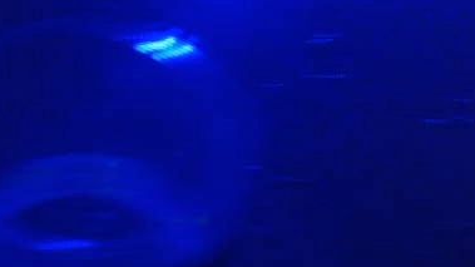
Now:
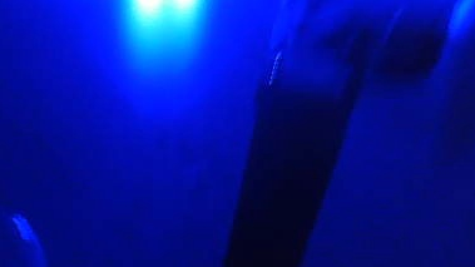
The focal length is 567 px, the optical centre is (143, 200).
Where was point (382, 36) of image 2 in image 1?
out of view
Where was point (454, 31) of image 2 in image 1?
out of view
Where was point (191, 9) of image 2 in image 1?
out of view
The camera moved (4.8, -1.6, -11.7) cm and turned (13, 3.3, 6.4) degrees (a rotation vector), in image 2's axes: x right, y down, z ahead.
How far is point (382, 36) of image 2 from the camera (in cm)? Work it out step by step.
Same point in image 1: out of view, so can't triangulate
Estimated depth ≈ 91.3 cm
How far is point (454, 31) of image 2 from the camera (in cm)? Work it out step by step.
Same point in image 1: out of view, so can't triangulate
Estimated depth ≈ 93.4 cm
